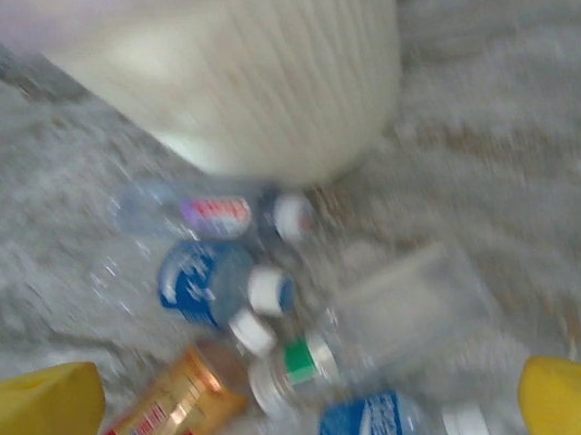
Distance of the spot at <30, 16> from the lens? In inches, please. Answer: 6.3 in
Distance of the spot at <17, 185> from the lens? In inches, please. Answer: 20.5 in
Depth estimate for the spot at <248, 122>, please. In inches, please. Answer: 10.4 in
Could you tell me how far apart the spot at <17, 185> and the spot at <248, 122> really are? In inches, please. Answer: 15.6 in
Please give distance of the spot at <297, 71> from the spot at <30, 16>. In inches, please. Answer: 4.9 in
Of the spot at <460, 159> and the spot at <297, 71>, which lies nearer to the camera? Answer: the spot at <297, 71>
If I'm looking through this camera, how far away is the spot at <580, 265>? In inches, please. Answer: 10.4 in
How far away does the spot at <102, 58> sit from the point where this was shot? In inches, please. Answer: 7.8 in
